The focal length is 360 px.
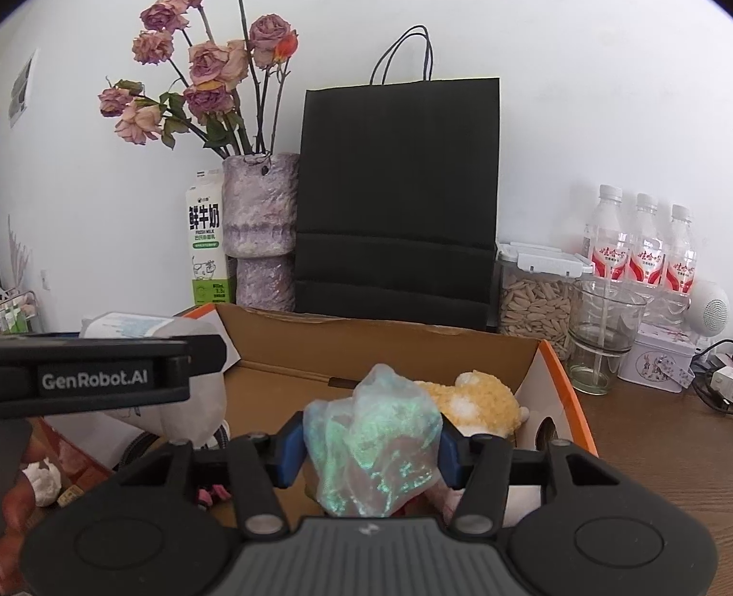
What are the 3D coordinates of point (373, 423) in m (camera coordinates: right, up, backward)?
(0.002, -0.040, -0.109)

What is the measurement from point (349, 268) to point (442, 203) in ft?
0.470

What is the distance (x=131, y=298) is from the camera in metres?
0.811

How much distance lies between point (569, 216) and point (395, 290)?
27.4cm

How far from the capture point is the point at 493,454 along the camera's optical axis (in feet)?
0.262

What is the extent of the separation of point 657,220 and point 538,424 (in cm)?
37.7

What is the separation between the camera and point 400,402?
0.382 ft

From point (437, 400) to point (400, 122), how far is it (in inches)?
12.78

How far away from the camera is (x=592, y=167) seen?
40.6 cm

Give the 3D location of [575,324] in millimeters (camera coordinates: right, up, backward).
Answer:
(230, -24, -346)

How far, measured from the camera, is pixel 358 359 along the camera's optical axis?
1.083 feet

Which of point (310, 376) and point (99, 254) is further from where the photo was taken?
point (99, 254)

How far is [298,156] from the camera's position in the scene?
0.478 m

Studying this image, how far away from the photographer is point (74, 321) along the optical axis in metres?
1.007

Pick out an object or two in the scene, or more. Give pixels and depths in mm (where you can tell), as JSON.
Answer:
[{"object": "milk carton", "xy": [207, 242], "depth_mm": 542}, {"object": "translucent tub", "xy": [143, 324]}, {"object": "yellow plush toy", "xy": [485, 402], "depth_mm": 220}, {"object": "crumpled iridescent bag", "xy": [372, 444], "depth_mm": 104}, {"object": "glass", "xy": [604, 339]}, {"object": "seed jar", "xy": [537, 296], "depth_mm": 377}]

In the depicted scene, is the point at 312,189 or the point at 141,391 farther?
the point at 312,189

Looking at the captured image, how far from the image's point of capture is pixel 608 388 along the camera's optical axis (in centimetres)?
31.1

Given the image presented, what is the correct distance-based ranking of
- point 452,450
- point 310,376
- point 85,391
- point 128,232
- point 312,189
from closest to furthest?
point 85,391
point 452,450
point 310,376
point 312,189
point 128,232
